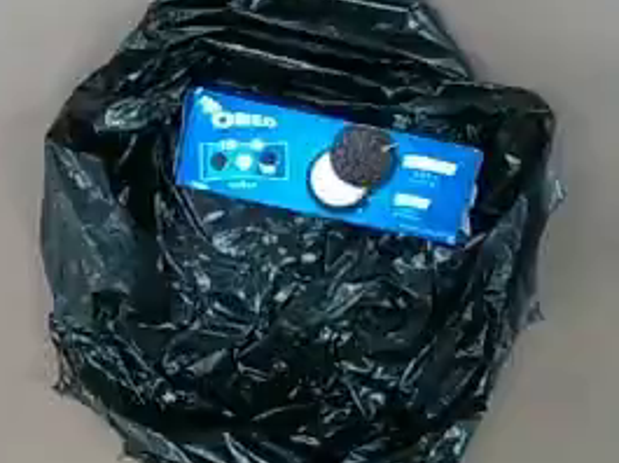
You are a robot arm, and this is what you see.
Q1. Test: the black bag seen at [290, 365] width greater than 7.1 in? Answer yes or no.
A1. yes

